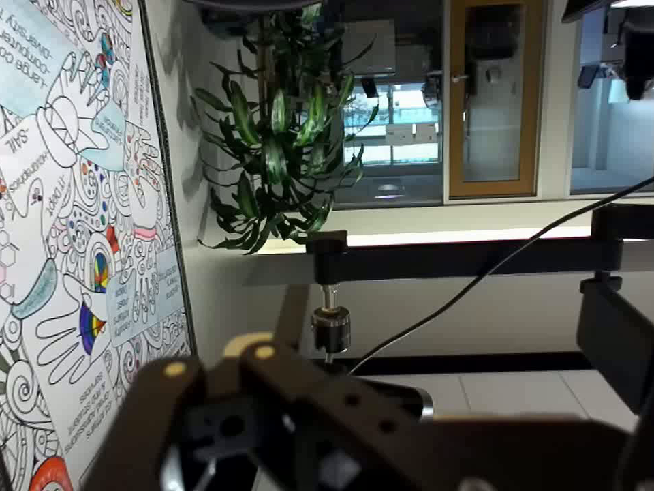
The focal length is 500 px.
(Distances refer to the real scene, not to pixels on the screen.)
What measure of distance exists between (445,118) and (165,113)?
320.1 centimetres

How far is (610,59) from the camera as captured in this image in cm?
417.7

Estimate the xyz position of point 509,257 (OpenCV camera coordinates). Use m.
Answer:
(0.147, 0.010, 0.397)

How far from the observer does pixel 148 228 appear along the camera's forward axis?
1906 millimetres

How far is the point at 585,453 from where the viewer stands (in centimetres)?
8.4

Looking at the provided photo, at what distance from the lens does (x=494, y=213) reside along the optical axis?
4.374 metres

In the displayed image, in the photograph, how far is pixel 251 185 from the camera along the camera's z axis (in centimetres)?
247.2

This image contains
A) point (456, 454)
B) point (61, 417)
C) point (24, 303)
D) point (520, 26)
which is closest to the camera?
point (456, 454)

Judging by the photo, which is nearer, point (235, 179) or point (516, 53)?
point (235, 179)

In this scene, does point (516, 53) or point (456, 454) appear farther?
point (516, 53)

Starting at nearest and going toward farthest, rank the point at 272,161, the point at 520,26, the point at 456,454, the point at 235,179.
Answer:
the point at 456,454
the point at 272,161
the point at 235,179
the point at 520,26

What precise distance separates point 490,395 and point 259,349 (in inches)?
135.72

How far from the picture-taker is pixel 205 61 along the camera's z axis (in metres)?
2.536

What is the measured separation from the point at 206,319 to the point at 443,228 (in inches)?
97.24

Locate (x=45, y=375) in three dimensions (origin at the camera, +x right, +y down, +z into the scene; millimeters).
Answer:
(-727, 336, 1328)

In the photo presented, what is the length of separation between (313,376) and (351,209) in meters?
4.391

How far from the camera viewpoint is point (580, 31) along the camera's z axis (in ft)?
13.820

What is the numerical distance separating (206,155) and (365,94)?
2.510 m

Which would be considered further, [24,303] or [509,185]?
[509,185]

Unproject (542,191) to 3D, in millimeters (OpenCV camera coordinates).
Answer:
(1970, -495, 4483)

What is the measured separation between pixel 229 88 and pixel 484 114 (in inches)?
119.00

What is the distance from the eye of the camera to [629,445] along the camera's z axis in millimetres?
76

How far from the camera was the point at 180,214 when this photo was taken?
2.203 meters
